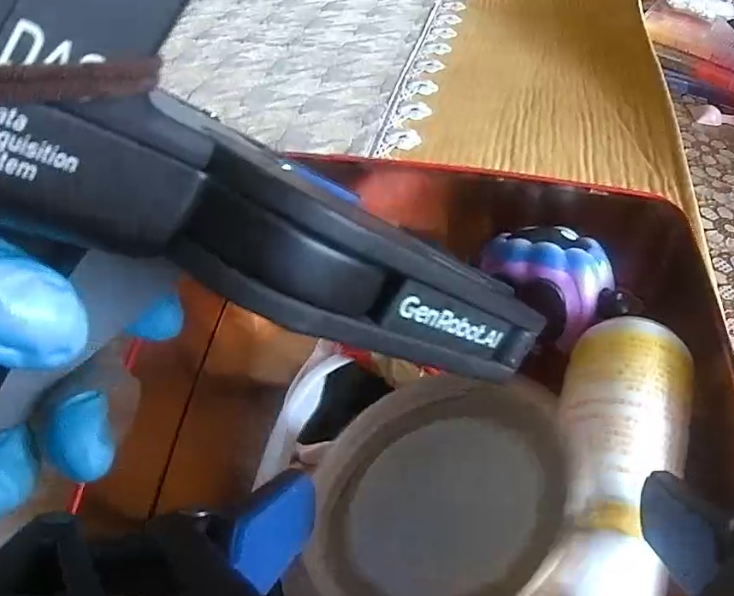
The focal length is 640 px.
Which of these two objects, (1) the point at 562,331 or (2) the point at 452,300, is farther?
(1) the point at 562,331

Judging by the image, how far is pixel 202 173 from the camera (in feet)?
0.300

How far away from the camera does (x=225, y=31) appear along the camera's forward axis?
499 mm

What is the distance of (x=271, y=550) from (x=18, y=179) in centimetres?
7.3

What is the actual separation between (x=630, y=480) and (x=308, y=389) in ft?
0.339

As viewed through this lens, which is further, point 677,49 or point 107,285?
point 677,49

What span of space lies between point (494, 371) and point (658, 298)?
0.458ft

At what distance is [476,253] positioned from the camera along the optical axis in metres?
0.264

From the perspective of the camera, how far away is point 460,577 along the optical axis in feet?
0.386

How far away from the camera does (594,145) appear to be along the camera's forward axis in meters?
0.370

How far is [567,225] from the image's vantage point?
0.243 meters

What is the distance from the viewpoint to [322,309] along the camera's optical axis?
10.1 centimetres

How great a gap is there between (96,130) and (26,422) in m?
0.068

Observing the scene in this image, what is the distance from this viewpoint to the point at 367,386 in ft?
0.683

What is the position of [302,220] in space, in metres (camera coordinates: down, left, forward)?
(-0.012, 0.010, 0.095)

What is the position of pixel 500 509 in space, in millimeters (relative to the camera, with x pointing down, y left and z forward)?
(43, -26, 124)

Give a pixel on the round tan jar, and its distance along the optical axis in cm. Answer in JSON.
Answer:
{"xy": [442, 508], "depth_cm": 12.7}

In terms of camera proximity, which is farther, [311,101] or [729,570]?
[311,101]
